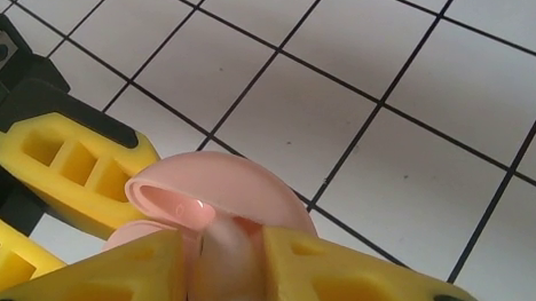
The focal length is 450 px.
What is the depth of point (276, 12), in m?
0.429
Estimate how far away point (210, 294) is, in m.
0.094
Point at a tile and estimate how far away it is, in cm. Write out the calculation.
Position in the image: (296, 129)
Endpoints: (251, 90), (343, 153)
Span in the image = sqrt((343 - 251)^2 + (153 - 90)^2) = 112 px
Physical span ≈ 9.3 cm
Distance = focal length * physical span / span in the image = 450 * 9.3 / 112 = 37.4 cm
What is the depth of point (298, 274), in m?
0.070
